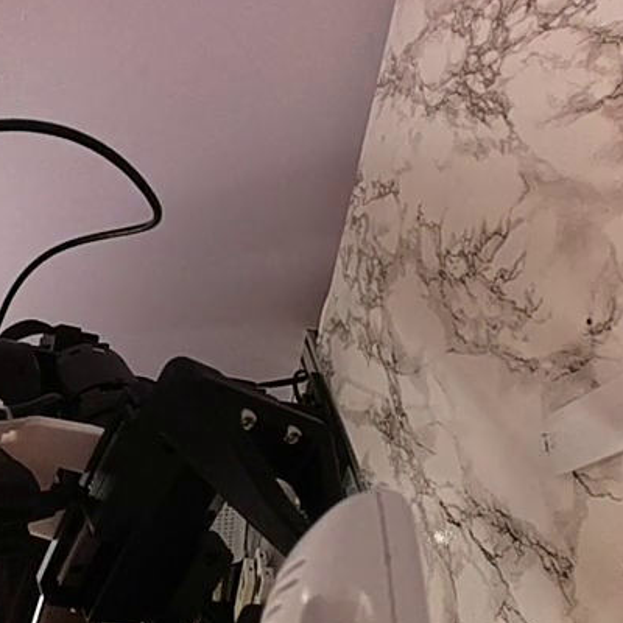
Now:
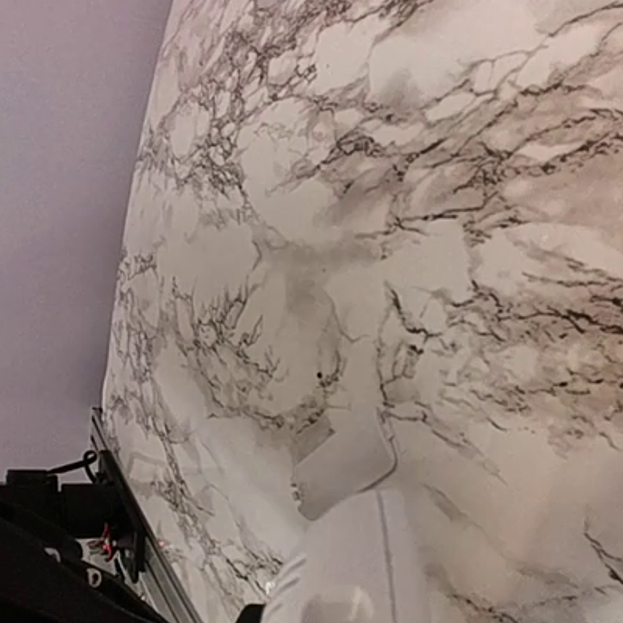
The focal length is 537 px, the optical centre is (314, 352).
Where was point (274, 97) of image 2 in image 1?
[546, 26]
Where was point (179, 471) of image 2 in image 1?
[402, 403]
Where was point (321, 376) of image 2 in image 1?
[591, 323]
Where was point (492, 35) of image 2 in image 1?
out of view
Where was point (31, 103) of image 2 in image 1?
[266, 23]
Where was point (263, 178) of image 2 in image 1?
[534, 108]
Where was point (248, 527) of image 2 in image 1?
[474, 472]
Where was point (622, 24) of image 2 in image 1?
out of view
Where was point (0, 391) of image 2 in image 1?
[215, 302]
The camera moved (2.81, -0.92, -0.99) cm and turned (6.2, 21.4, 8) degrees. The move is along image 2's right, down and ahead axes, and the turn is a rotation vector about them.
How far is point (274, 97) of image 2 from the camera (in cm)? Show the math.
Same point in image 1: (546, 26)
Lens distortion: too large to triangulate
Depth: about 29.6 cm
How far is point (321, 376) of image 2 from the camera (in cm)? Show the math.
Same point in image 1: (591, 323)
Lens distortion: too large to triangulate
Depth: about 23.6 cm
